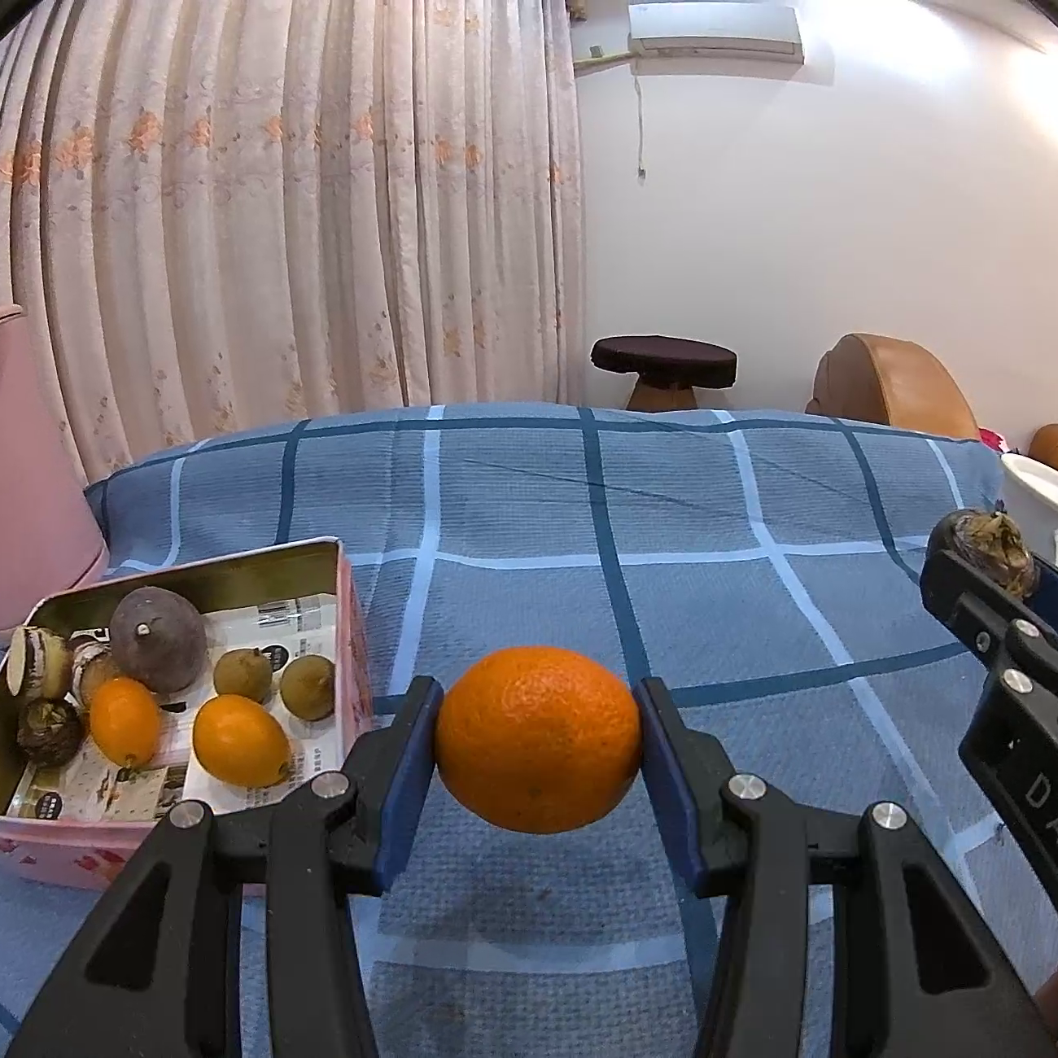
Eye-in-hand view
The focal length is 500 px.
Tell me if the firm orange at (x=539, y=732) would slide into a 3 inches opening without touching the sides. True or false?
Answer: true
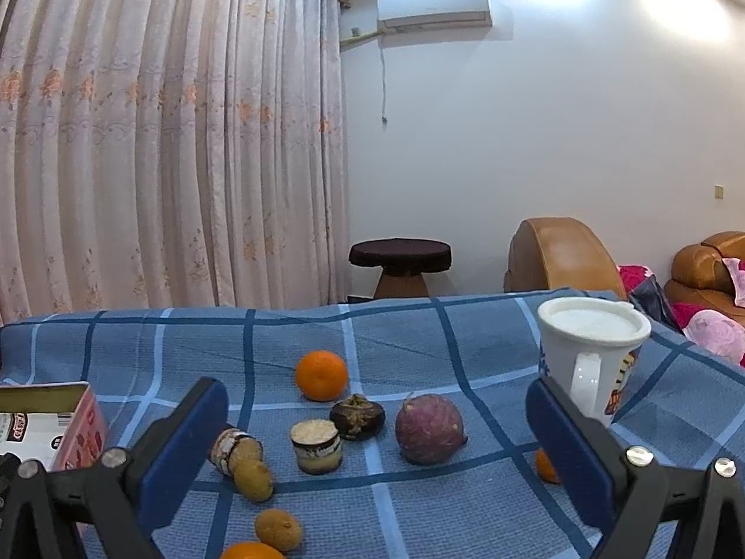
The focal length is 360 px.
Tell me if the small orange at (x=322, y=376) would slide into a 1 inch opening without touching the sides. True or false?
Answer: false
